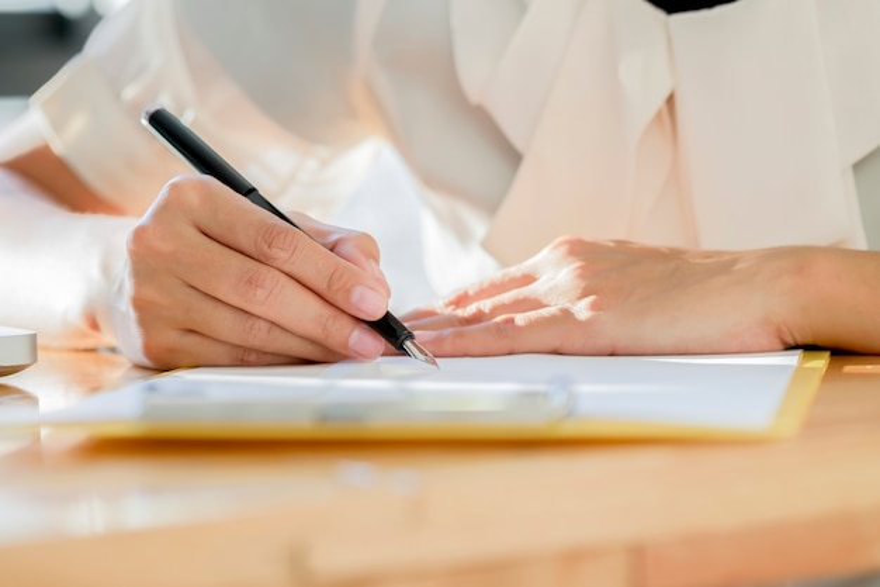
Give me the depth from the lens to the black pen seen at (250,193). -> From the lens, the black pen seen at (250,193) is about 66.1cm away.
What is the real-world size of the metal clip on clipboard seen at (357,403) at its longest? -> The estimate for the length of the metal clip on clipboard seen at (357,403) is 11.5cm.
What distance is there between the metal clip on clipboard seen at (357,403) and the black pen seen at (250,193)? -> Between the metal clip on clipboard seen at (357,403) and the black pen seen at (250,193), the distance is 21.6cm.
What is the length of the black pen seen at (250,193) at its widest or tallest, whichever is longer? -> The longest measurement of the black pen seen at (250,193) is around 15.0cm.
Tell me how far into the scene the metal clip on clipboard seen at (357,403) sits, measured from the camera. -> Seen from the camera, the metal clip on clipboard seen at (357,403) lies at a depth of 46.3cm.
